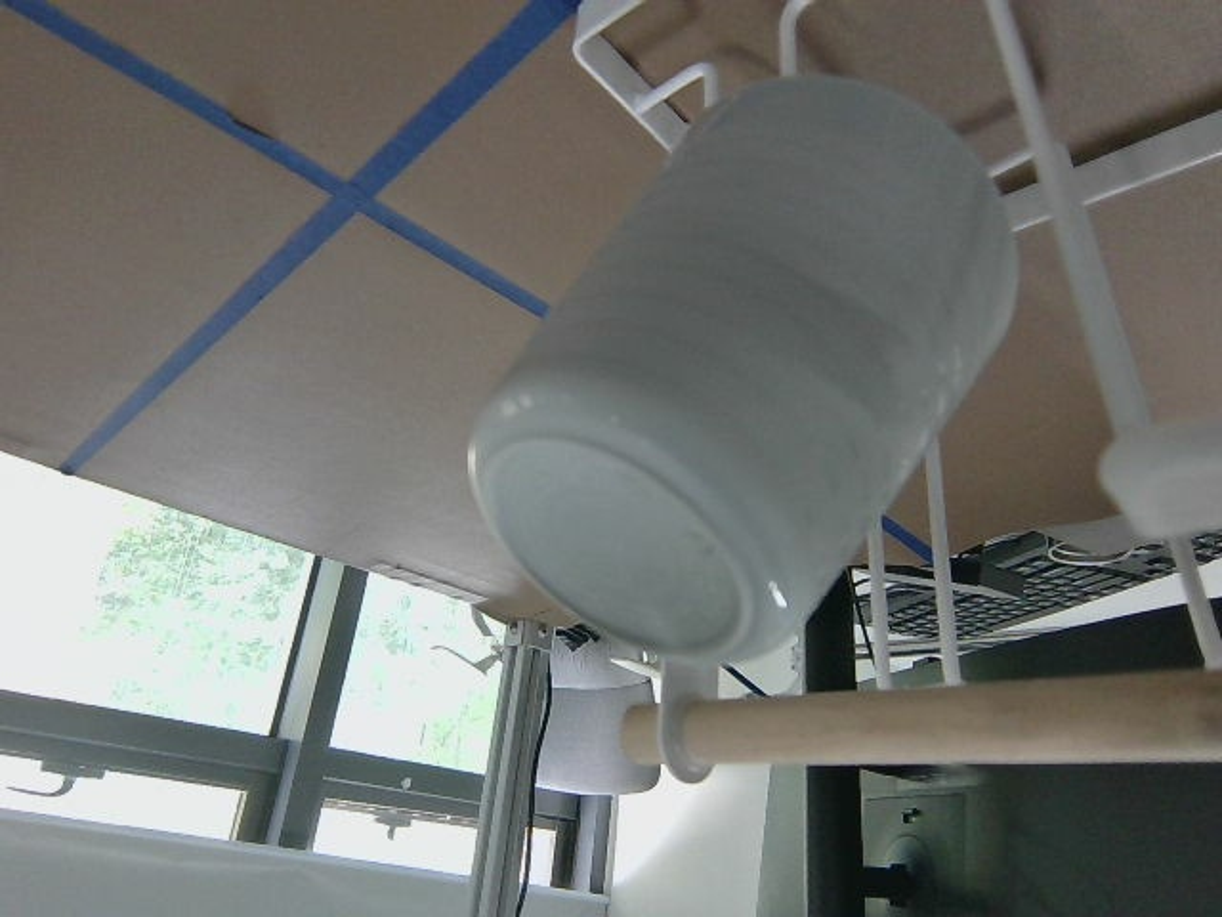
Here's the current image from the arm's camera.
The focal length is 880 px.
the white IKEA cup breadth (centimeters)	5.8
longest extent of the white IKEA cup (centimeters)	10.0
